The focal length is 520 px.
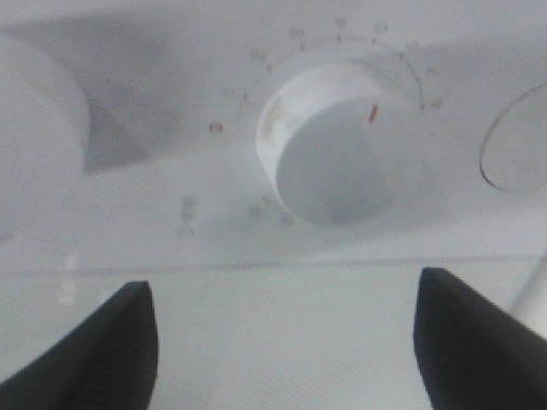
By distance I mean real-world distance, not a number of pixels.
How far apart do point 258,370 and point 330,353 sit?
0.084ft

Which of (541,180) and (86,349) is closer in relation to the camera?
(86,349)

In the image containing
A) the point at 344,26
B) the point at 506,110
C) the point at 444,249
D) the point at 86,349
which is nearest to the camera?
the point at 86,349

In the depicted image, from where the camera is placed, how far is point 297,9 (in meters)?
0.11

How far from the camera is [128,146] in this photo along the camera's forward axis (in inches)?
4.64

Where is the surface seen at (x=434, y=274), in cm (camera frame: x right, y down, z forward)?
(3.6, 1.5, 11.8)

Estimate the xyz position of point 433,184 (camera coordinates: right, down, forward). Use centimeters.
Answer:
(4.4, -0.6, 14.6)

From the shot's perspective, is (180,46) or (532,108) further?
(532,108)

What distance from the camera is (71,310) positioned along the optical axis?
0.478 feet

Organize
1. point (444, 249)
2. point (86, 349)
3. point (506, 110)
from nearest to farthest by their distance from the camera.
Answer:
point (86, 349)
point (506, 110)
point (444, 249)

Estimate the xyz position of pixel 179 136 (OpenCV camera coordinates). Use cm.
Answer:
(-2.2, -1.6, 11.9)

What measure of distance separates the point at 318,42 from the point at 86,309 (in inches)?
3.74

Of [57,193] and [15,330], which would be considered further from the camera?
[15,330]

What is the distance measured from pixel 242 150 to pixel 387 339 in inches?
3.96

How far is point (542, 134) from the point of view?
5.68 inches

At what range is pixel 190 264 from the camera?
0.14 metres

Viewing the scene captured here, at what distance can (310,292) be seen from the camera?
6.44 inches

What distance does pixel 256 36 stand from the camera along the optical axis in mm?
109

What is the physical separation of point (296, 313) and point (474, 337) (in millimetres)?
79

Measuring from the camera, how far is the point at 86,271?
138mm

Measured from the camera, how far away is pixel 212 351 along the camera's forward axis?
171 mm

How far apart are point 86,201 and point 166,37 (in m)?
0.04

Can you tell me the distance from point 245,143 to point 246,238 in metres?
0.03
